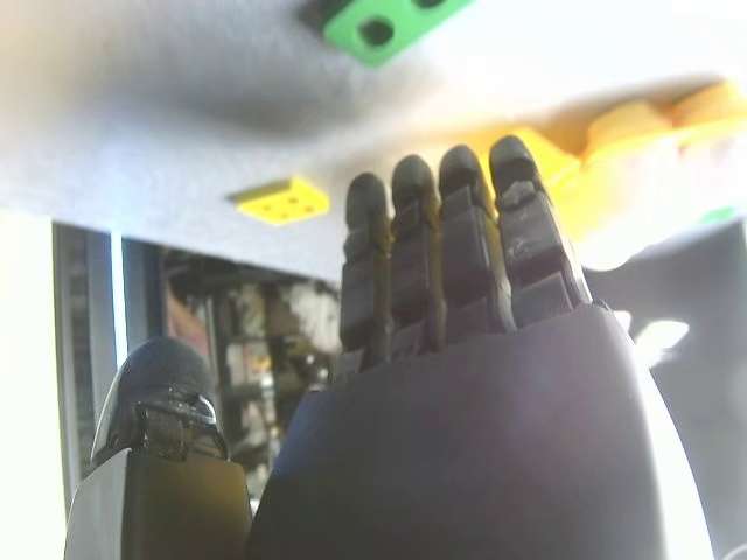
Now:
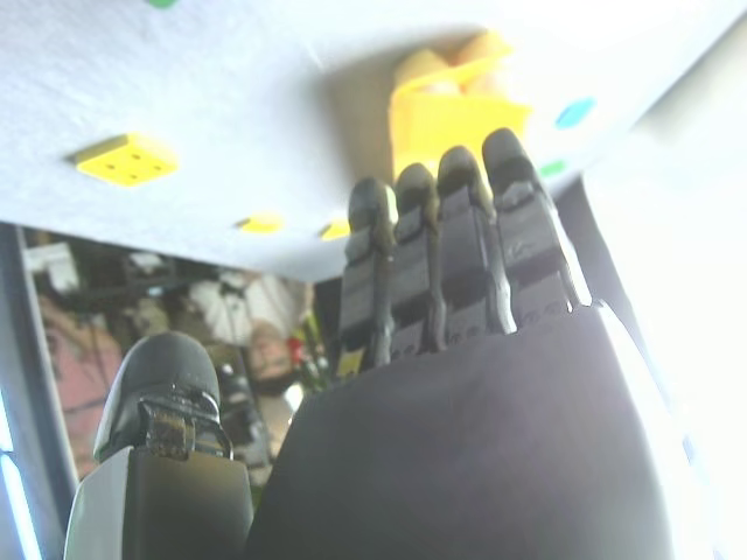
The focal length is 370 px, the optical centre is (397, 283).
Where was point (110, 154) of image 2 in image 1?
[270, 198]
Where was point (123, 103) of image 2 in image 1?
[294, 154]
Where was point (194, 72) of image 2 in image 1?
[372, 128]
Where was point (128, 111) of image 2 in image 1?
[296, 160]
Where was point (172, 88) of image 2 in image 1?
[345, 141]
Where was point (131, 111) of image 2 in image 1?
[299, 161]
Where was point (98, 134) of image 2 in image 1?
[262, 179]
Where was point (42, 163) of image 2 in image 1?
[205, 201]
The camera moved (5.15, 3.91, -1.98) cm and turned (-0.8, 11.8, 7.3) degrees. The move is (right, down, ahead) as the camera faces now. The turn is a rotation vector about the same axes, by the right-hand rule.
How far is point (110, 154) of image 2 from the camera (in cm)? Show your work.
In image 1: (270, 198)
Lens distortion: too large to triangulate
Estimated depth: about 22.5 cm
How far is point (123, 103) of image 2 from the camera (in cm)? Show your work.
In image 1: (294, 154)
Lens distortion: too large to triangulate
Estimated depth: about 19.8 cm
